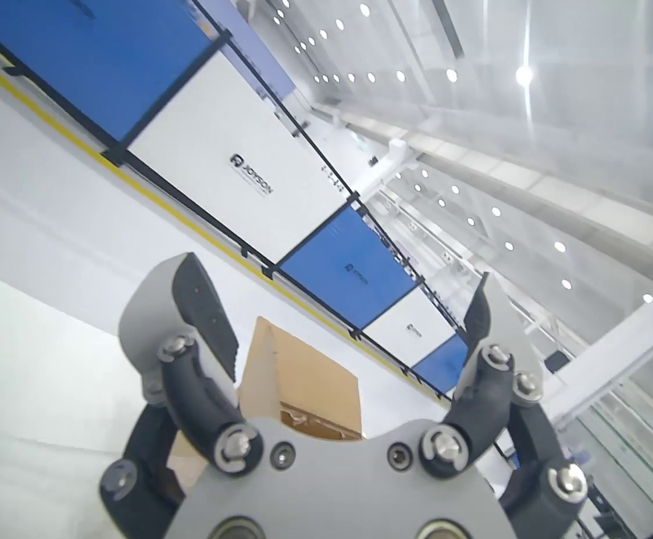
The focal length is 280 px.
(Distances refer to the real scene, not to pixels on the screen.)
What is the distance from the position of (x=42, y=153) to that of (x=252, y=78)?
1.293m

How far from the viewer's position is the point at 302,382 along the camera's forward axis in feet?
1.574

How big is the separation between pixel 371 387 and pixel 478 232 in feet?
18.580

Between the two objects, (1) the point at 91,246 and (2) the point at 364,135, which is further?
(2) the point at 364,135

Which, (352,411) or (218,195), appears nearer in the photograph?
(352,411)

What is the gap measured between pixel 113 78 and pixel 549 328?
7.572 metres

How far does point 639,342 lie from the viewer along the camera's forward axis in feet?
12.349

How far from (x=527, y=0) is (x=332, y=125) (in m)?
5.028

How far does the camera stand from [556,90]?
3729mm

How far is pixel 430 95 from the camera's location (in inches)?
231.54

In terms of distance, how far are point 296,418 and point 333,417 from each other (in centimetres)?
8.4

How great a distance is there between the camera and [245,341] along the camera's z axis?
70.18 inches

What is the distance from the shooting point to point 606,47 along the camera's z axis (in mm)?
2807

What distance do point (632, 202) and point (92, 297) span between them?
6.419m

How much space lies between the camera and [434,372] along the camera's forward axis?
436.6cm

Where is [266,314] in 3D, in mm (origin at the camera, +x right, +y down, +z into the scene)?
(-465, 347, 2190)

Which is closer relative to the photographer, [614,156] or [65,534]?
[65,534]

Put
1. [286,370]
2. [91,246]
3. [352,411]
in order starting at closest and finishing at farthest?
[286,370], [352,411], [91,246]

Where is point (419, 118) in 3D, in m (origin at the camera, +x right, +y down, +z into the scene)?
(2.314, -3.770, 6.647)

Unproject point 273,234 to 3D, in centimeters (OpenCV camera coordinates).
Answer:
(-46.8, -31.9, 250.4)

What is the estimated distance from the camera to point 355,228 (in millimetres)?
2646

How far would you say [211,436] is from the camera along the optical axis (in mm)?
64

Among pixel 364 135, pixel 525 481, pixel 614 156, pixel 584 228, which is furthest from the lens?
pixel 364 135
